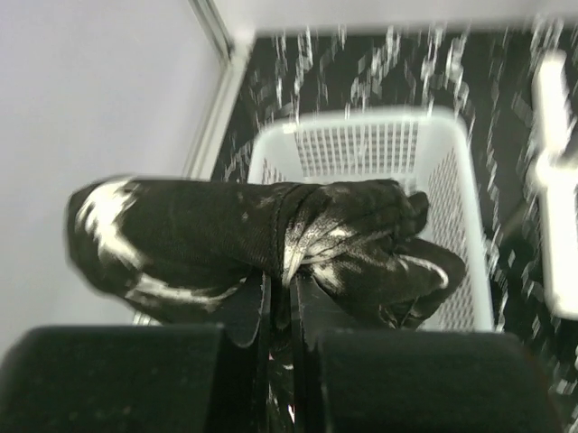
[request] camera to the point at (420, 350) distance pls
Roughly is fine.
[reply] 0.03 m
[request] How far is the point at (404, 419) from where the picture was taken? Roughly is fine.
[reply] 0.03 m
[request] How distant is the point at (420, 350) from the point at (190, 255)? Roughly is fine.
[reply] 0.11 m
